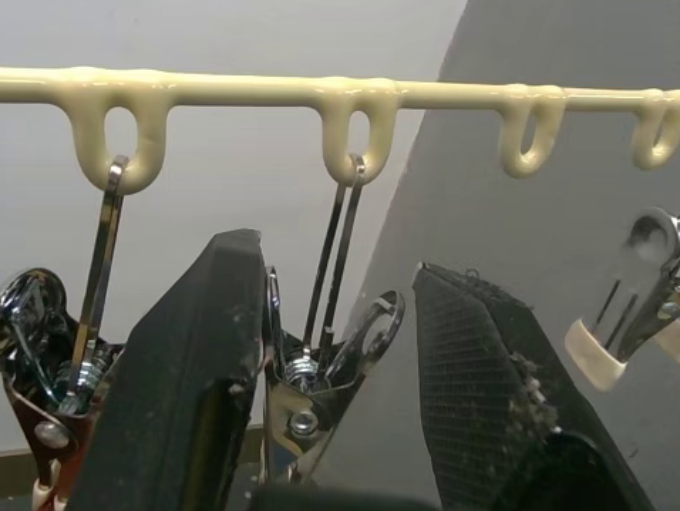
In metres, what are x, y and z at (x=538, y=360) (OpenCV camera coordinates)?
(0.025, 0.013, 0.073)

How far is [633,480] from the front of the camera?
68 mm

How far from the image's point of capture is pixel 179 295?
7.8 cm

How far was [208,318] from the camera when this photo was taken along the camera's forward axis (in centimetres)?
7.1

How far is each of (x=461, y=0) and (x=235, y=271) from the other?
68.8 cm

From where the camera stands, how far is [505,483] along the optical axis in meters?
0.067

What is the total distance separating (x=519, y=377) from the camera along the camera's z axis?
0.231 feet

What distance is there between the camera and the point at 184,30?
54.5 cm

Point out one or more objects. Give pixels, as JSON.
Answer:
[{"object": "empty clip", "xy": [322, 379]}]

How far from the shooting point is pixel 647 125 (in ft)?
0.496

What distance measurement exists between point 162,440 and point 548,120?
11.6cm

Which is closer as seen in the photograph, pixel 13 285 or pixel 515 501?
pixel 515 501

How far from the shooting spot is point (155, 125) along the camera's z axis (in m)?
0.094

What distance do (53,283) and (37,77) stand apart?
5.1 centimetres

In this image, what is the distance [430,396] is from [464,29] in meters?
0.660

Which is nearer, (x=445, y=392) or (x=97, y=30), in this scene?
(x=445, y=392)

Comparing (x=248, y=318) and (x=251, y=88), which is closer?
(x=248, y=318)

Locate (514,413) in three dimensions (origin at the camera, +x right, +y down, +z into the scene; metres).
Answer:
(0.021, 0.019, 0.068)
